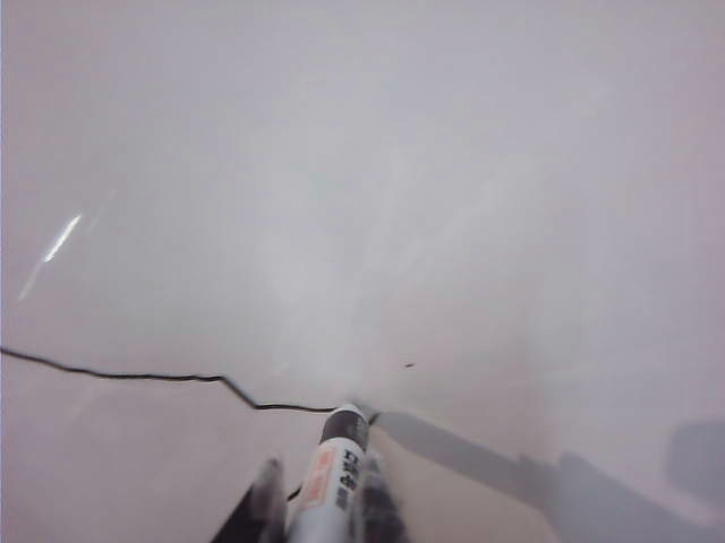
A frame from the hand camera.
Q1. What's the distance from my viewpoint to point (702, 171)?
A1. 0.147 m.

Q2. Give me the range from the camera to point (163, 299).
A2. 0.189 m.

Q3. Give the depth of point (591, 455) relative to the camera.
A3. 0.203 m.

